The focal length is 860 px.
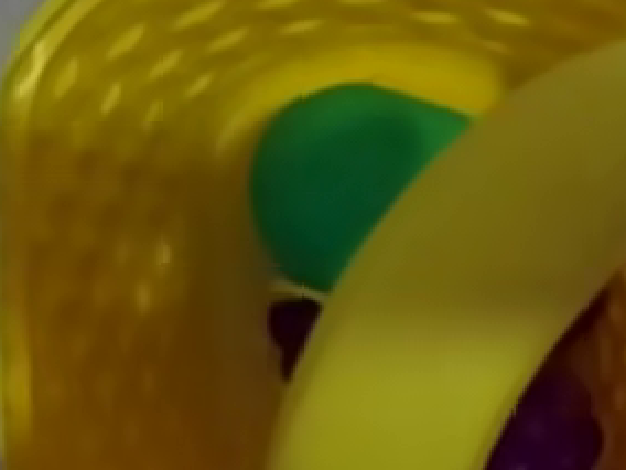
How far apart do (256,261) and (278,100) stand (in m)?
0.055

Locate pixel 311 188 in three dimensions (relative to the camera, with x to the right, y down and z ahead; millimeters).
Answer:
(0, -14, 257)

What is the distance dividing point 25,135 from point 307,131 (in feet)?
0.282

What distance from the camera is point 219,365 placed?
0.289 metres

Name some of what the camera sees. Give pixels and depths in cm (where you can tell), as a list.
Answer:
- yellow banana (477,285)
- green pear (336,175): 25.4 cm
- yellow basket (93,285): 25.2 cm

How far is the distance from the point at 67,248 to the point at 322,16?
0.108 metres

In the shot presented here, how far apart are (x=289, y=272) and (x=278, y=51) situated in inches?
2.86

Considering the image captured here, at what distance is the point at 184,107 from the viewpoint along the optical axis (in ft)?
0.894

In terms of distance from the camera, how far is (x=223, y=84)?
27.7cm

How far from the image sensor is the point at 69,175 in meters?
0.240

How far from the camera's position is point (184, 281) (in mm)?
283

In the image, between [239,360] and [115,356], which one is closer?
[115,356]

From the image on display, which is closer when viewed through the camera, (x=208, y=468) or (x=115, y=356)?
(x=115, y=356)

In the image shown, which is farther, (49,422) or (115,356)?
(115,356)

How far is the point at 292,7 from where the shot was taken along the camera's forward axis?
0.261 m

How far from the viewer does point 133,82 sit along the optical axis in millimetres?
252

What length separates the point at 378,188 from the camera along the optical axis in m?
0.249

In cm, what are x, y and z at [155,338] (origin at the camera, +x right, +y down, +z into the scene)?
(-5.1, 3.4, 27.4)
